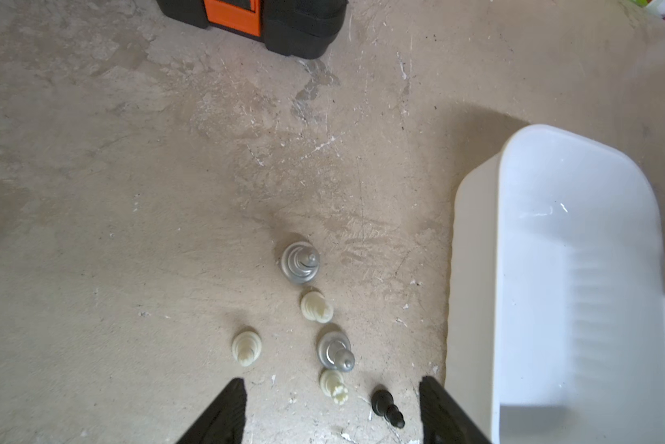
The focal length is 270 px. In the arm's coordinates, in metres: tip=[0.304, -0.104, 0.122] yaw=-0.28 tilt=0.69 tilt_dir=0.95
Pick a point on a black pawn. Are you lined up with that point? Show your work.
Black pawn: pixel (383, 406)
Going straight down, the gripper lands at: (296, 339)
Offset right in the picture ≈ 0.064 m
Offset up in the picture ≈ -0.046 m
Picture right, in the arm's axes = (cos(yaw), sin(yaw)) = (cos(-0.28), sin(-0.28)) = (0.961, -0.276)
Picture up, in the arm's axes = (-sin(yaw), cos(yaw)) = (0.276, 0.961)
Move = offset right × picture right + offset up × picture up = 0.064 × (0.961, -0.276) + (-0.046) × (0.276, 0.961) = (0.049, -0.062) m
Goal = tip + move = (0.304, -0.104) + (0.049, -0.062) = (0.353, -0.166) m
Distance to move = √(0.049² + (-0.062)²) = 0.079 m
Lined up (within 0.02 m)? 0.079 ≥ 0.02, so no
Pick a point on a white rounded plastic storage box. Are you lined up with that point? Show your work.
White rounded plastic storage box: pixel (561, 379)
Going straight down, the gripper lands at: (296, 339)
Offset right in the picture ≈ 0.249 m
Offset up in the picture ≈ -0.045 m
Picture right, in the arm's axes = (cos(yaw), sin(yaw)) = (cos(-0.28), sin(-0.28)) = (0.961, -0.276)
Picture up, in the arm's axes = (-sin(yaw), cos(yaw)) = (0.276, 0.961)
Move = offset right × picture right + offset up × picture up = 0.249 × (0.961, -0.276) + (-0.045) × (0.276, 0.961) = (0.227, -0.112) m
Goal = tip + move = (0.304, -0.104) + (0.227, -0.112) = (0.531, -0.216) m
Distance to move = √(0.227² + (-0.112)²) = 0.253 m
Lined up (within 0.02 m)? 0.253 ≥ 0.02, so no
